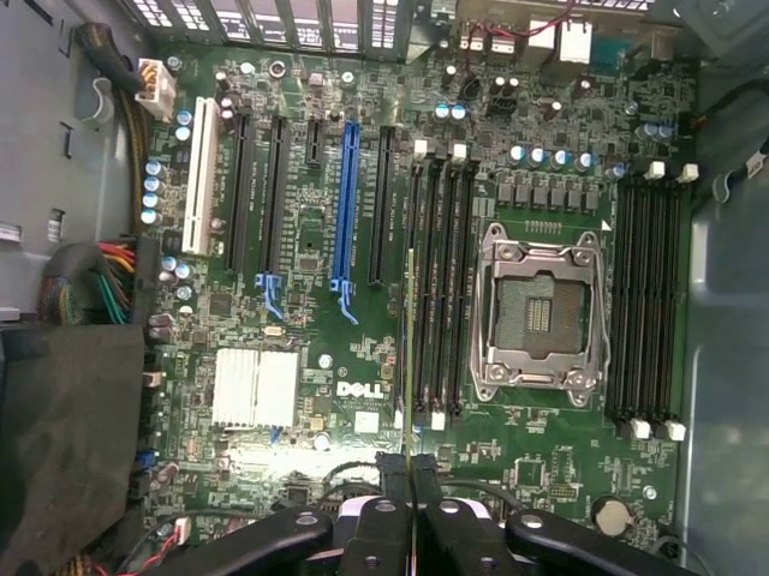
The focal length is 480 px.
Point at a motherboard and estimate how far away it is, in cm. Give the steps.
Location: (425, 255)
Opposite edges: (161, 274), (684, 296)
Size in the image = √((684 - 161)² + (296 - 274)²) = 523 px
True size ≈ 30.4 cm
Depth = focal length × true size / size in the image = 480 × 30.4 / 523 = 27.9 cm
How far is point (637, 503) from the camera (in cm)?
27.7
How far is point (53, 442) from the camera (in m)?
0.176
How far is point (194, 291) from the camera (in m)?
0.269
